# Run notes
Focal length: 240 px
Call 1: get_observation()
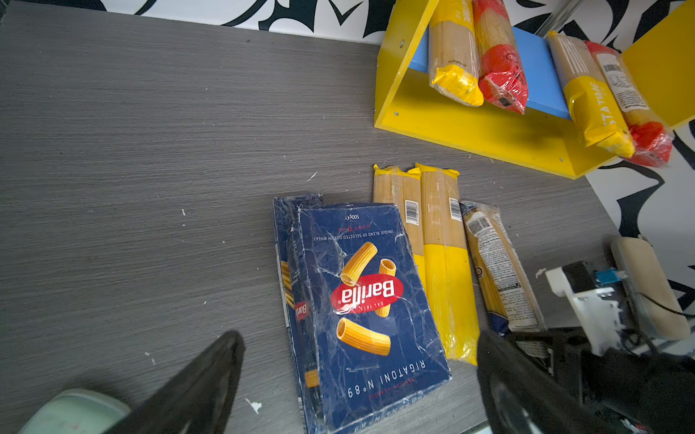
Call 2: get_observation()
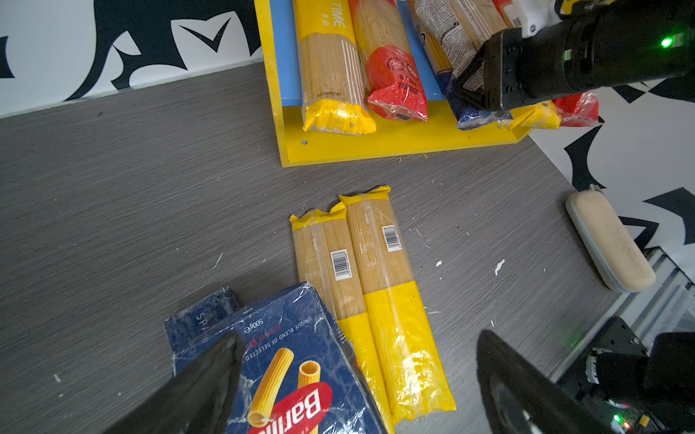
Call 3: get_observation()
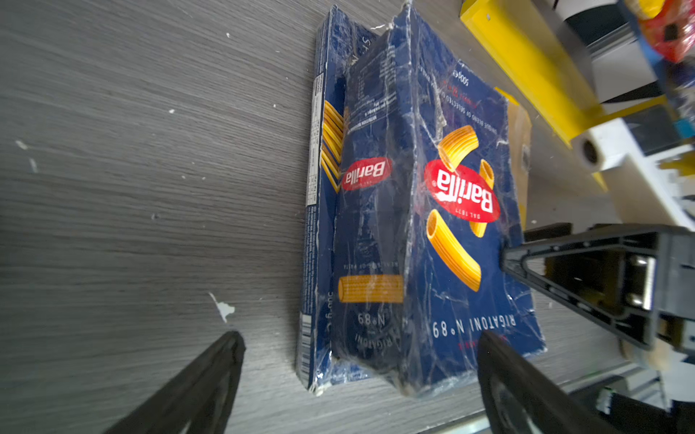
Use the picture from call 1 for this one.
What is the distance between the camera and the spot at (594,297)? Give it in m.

0.272 metres.

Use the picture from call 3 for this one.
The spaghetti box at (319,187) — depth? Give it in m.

0.170 metres.

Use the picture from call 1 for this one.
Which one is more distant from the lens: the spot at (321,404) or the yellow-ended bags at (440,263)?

The yellow-ended bags at (440,263).

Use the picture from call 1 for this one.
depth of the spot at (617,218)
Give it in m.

0.606 metres.

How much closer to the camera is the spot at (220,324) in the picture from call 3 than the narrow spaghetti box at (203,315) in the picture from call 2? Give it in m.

0.133 metres.

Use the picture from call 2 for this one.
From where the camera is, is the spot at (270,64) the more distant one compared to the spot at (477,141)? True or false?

False.

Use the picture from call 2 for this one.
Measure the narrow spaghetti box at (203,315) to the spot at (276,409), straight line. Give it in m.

0.138 metres.

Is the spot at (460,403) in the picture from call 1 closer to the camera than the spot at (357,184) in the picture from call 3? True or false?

False.

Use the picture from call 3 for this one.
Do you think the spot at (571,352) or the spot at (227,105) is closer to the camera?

The spot at (227,105).

